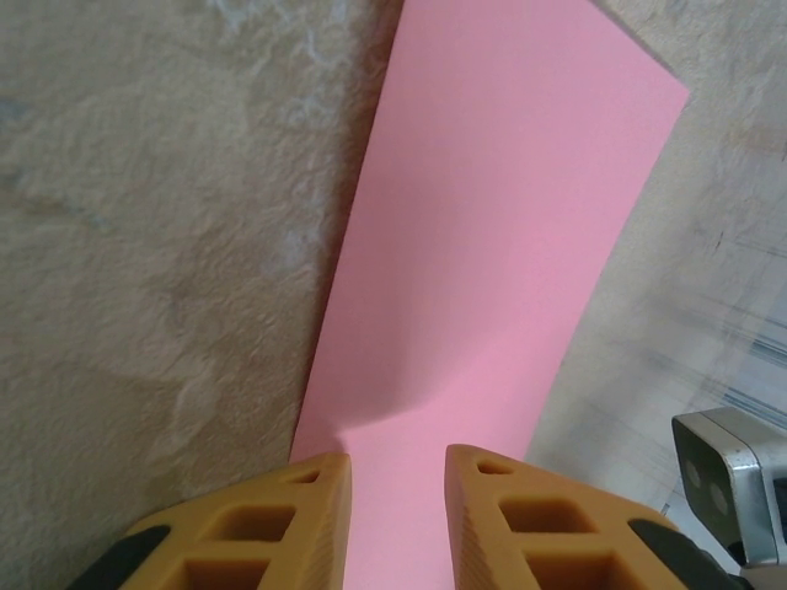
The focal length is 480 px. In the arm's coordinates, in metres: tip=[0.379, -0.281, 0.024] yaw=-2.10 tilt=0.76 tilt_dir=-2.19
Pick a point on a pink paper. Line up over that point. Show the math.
Pink paper: at (523, 123)
Spot straight below the gripper: (376, 452)
Offset right in the picture: about 0.035 m
Offset up in the picture: about 0.060 m
Picture right, in the arm's axes = (cos(yaw), sin(yaw)) = (cos(-2.10), sin(-2.10)) = (-0.505, -0.863)
Picture up, in the arm's axes = (-sin(yaw), cos(yaw)) = (0.863, -0.505)
Move = offset right * picture right + offset up * picture up = 0.035 * (-0.505, -0.863) + 0.060 * (0.863, -0.505) = (0.034, -0.061) m
Goal = tip + move = (0.379, -0.281) + (0.034, -0.061) = (0.413, -0.342) m
Length of the move = sqrt(0.034^2 + (-0.061)^2) = 0.070 m
Lined up before the move (within 0.02 m)? 0.070 >= 0.02, so no
